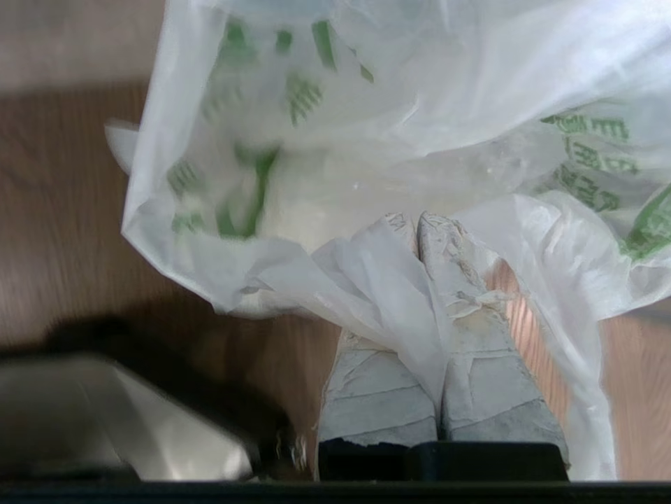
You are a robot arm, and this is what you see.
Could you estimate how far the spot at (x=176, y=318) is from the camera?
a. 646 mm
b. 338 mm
a.
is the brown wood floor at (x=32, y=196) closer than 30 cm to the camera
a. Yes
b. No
b.
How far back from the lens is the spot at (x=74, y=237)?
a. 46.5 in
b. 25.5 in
b.
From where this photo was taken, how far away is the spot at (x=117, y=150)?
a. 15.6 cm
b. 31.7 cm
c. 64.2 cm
c.
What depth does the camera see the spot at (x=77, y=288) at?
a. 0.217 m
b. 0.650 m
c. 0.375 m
b.
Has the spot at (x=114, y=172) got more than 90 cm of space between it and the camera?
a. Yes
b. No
b.
